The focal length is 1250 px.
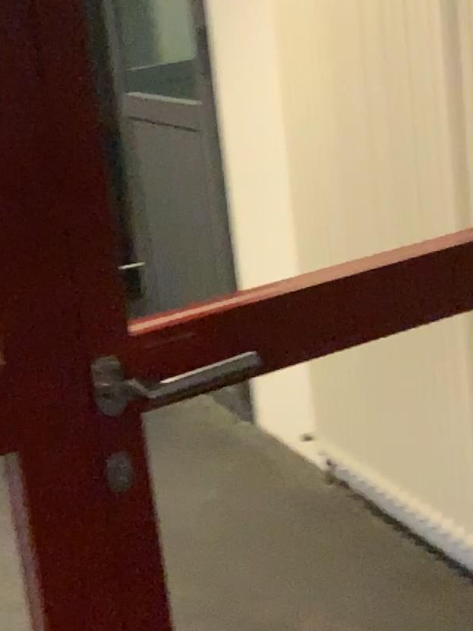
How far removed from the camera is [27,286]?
4.24 ft

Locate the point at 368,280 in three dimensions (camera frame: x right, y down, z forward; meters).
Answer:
(0.16, -0.04, 1.52)

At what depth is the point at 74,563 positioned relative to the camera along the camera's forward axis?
54.4 inches

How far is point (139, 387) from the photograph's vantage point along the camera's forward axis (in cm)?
138

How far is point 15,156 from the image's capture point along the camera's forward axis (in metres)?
1.25

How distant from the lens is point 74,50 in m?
1.27

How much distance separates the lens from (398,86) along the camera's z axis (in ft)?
8.72

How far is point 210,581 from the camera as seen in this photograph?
3.12m

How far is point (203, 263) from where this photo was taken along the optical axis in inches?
165

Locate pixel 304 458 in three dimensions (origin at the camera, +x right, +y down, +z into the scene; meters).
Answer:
(0.20, 0.41, 3.69)

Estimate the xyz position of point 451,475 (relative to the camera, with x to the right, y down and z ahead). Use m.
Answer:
(0.49, 0.37, 2.92)

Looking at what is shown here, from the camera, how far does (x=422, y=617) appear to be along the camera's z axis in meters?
2.84
